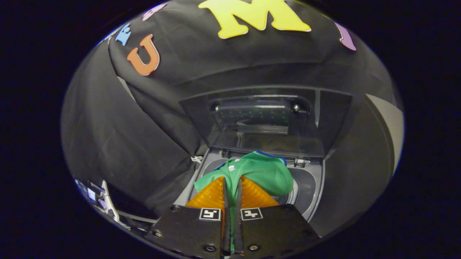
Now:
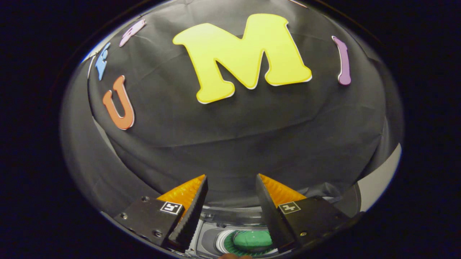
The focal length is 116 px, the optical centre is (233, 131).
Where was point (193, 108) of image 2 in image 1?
[214, 44]
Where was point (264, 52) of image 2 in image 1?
[269, 11]
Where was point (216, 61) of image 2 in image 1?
[233, 14]
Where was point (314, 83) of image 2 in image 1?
[316, 36]
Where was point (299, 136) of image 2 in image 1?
[308, 75]
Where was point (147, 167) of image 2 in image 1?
[164, 110]
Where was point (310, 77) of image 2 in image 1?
[310, 30]
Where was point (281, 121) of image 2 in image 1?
[289, 57]
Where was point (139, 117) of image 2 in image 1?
[164, 59]
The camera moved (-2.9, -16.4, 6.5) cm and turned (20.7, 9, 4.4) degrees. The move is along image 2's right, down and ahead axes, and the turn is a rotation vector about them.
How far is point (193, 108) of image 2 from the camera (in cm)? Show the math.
In image 1: (214, 44)
Lens distortion: too large to triangulate
Depth ≈ 35.3 cm
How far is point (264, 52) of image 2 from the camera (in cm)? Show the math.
In image 1: (269, 11)
Lens distortion: too large to triangulate
Depth ≈ 23.7 cm
